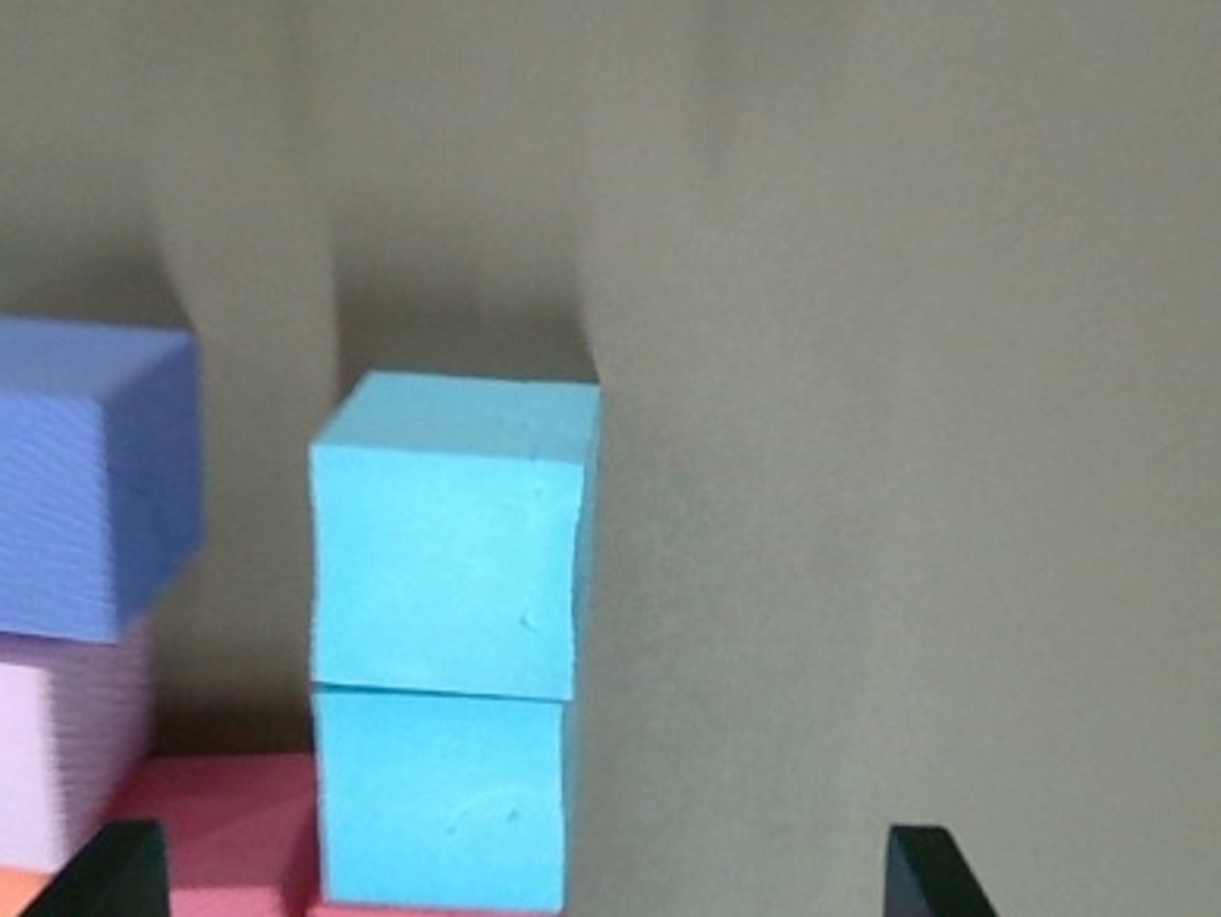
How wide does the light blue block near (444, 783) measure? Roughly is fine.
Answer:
about 6 cm
